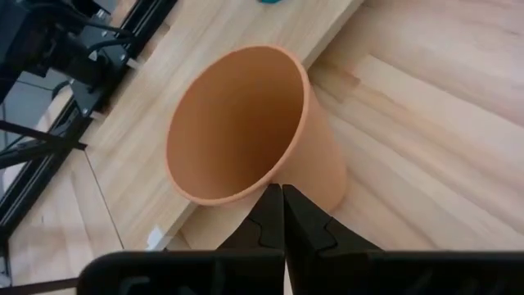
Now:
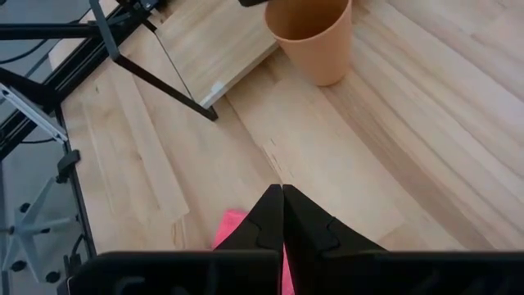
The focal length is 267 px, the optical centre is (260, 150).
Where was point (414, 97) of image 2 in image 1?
[480, 230]
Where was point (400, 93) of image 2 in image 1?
[450, 221]
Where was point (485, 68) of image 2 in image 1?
out of view
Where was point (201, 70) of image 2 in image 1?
[135, 207]
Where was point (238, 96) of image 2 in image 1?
[196, 230]
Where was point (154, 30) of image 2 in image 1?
[84, 148]
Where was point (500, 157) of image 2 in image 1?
out of view
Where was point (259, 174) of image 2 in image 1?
out of view
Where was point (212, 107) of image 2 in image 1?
[164, 250]
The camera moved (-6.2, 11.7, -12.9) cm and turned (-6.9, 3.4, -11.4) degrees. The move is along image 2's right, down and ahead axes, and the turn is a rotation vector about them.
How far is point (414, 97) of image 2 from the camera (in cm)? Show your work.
Match in image 1: (480, 230)
Lens distortion: small
With the camera's turn undone = (480, 230) rotated by (6.9, -3.4, 11.4) degrees = (432, 230)
Disparity in y = 230 - 97 = 133 px
Pixels from centre = 230 - 150 = 80 px
Depth = (focal length × move down - pixels from centre × move ahead) / disparity = (267 × 11.7 - 80 × (-12.9)) / 133 = (3123.9 - (-1032)) / 133 = 4155.9 / 133 = 31.2 cm
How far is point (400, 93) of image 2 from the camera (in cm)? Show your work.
Match in image 1: (450, 221)
Lens distortion: small
With the camera's turn undone = (450, 221) rotated by (6.9, -3.4, 11.4) degrees = (409, 218)
Disparity in y = 218 - 93 = 125 px
Pixels from centre = 218 - 150 = 68 px
Depth = (focal length × move down - pixels from centre × move ahead) / disparity = (267 × 11.7 - 68 × (-12.9)) / 125 = (3123.9 - (-877.2)) / 125 = 4001.1 / 125 = 32.0 cm
